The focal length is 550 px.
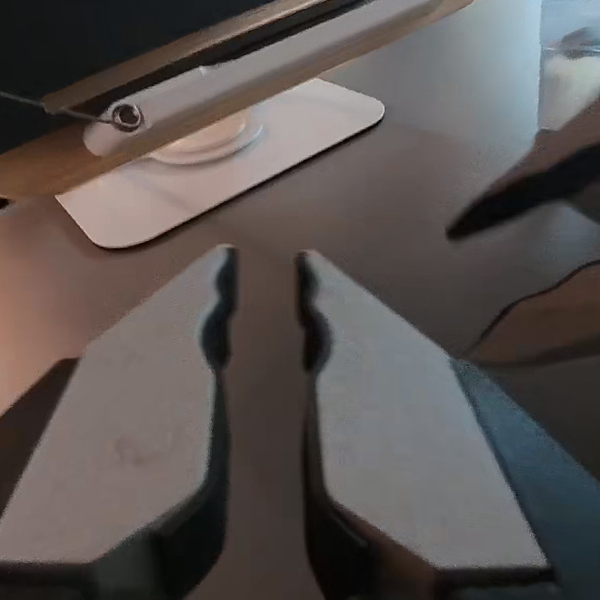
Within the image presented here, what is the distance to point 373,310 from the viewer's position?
0.351 feet

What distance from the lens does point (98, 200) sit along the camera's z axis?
0.36m

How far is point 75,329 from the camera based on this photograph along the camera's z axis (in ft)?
0.91

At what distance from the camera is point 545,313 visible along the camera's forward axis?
160 mm

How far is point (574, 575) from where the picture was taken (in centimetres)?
6.5

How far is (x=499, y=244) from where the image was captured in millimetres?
277

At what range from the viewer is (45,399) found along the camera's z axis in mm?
84

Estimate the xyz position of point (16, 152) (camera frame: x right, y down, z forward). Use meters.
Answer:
(-0.116, -0.060, 0.219)

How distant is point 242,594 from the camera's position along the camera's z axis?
0.562ft

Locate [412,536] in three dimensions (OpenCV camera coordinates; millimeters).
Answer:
(13, 29, 68)

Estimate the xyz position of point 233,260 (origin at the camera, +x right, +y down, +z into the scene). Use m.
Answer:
(-0.016, -0.009, 0.128)

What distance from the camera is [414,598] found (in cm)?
6.3
